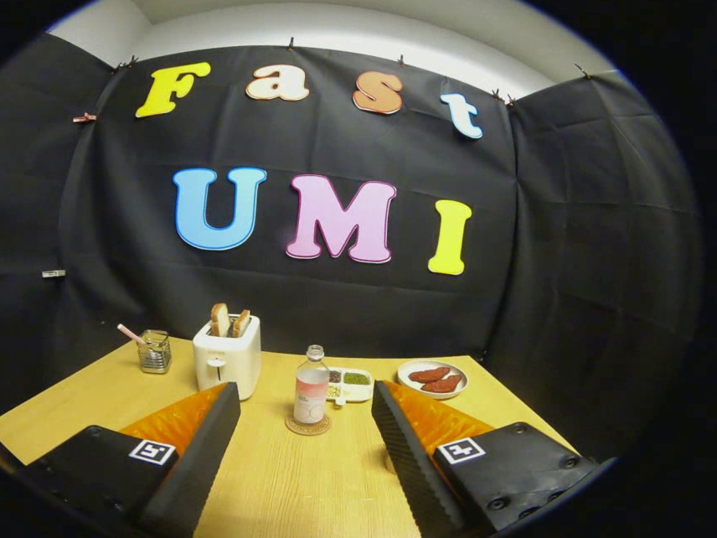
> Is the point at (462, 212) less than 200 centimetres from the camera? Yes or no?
Yes
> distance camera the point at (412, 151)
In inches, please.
Approx. 36.6 inches
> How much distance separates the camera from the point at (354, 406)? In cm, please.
Approx. 54.1 centimetres
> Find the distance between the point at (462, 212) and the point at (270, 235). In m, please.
Approx. 0.722 metres
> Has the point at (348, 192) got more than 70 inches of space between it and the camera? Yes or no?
No
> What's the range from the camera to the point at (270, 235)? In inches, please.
Approx. 32.2 inches
